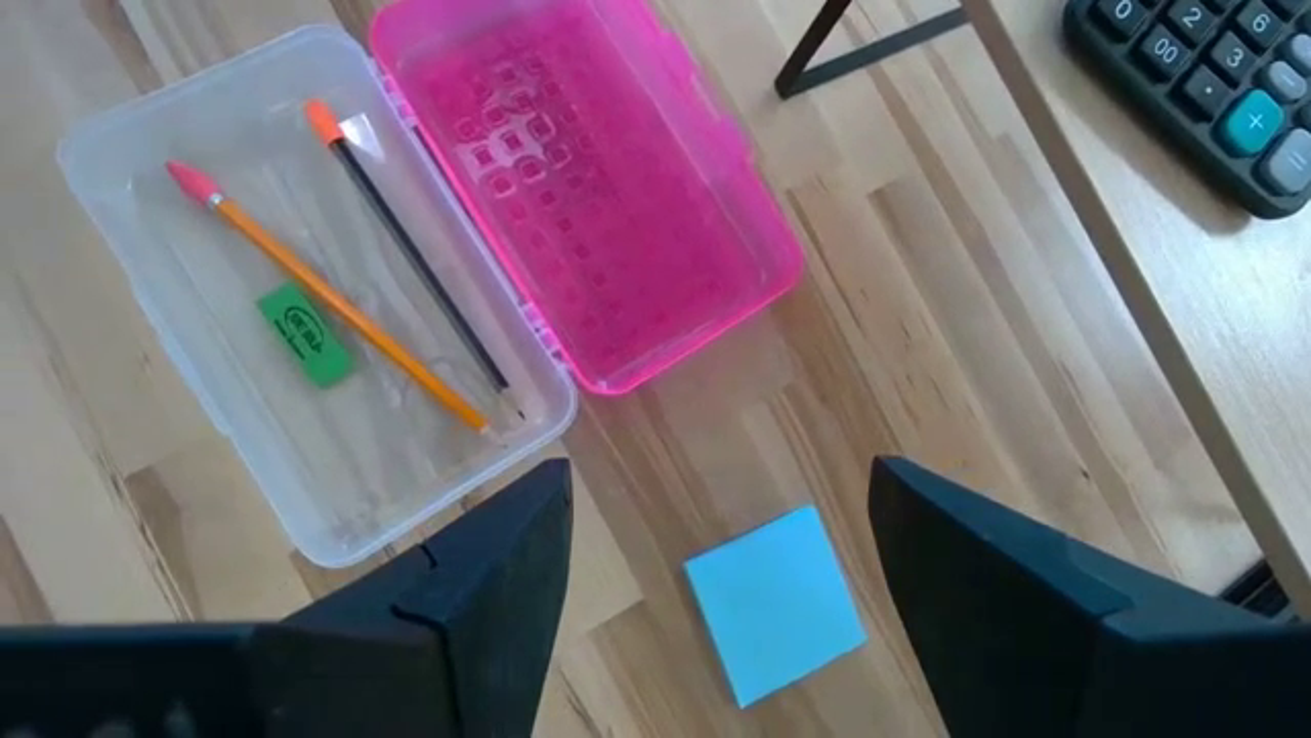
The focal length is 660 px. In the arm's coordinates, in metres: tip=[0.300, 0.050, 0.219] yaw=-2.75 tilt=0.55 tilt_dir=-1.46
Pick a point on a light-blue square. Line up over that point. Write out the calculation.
Light-blue square: at (775, 603)
Spot straight below the gripper: (609, 483)
Error right in the picture ≈ 0.088 m
Error up in the picture ≈ -0.062 m
Picture right, in the arm's axes = (cos(yaw), sin(yaw)) = (cos(-2.75), sin(-2.75)) = (-0.924, -0.382)
Picture up, in the arm's axes = (-sin(yaw), cos(yaw)) = (0.382, -0.924)
Move = error right × picture right + error up × picture up = 0.088 × (-0.924, -0.382) + (-0.062) × (0.382, -0.924) = (-0.105, 0.024) m
Target = tip + move = (0.300, 0.050) + (-0.105, 0.024) = (0.195, 0.074) m
Distance to move = √((-0.105)² + 0.024²) = 0.108 m
Lined up already (within 0.02 m)? 0.108 ≥ 0.02, so no
